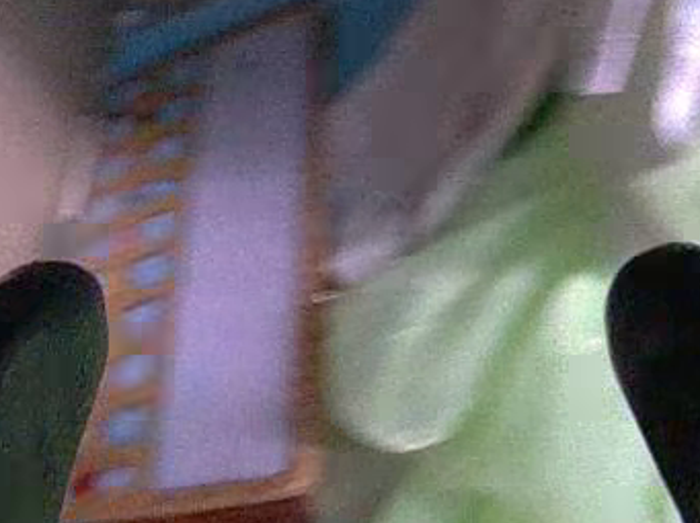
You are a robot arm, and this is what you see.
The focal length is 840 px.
The spot at pixel (48, 425) vs the spot at pixel (128, 376), which is nearer the lens? Use a full sentence.
For the spot at pixel (48, 425) versus the spot at pixel (128, 376), closer to the camera is the spot at pixel (48, 425).
What depth would a depth sensor at the camera report for the spot at pixel (13, 417), in centimetres? Use a full sentence.
Relative to the camera, the spot at pixel (13, 417) sits at a depth of 7.1 centimeters.
Okay, the spot at pixel (11, 304) versus the spot at pixel (99, 349): which one's closer to the camera? Use a full sentence.
Between the spot at pixel (11, 304) and the spot at pixel (99, 349), the one closer to the camera is the spot at pixel (11, 304).
Guess how far the spot at pixel (676, 263) is from the lens. Use centimetres. Use a full sentence.
The camera sees the spot at pixel (676, 263) at a depth of 9.4 centimeters.
Range to the spot at pixel (50, 310), in centimetres? Use a full sentence.
The depth of the spot at pixel (50, 310) is 8.2 centimeters.
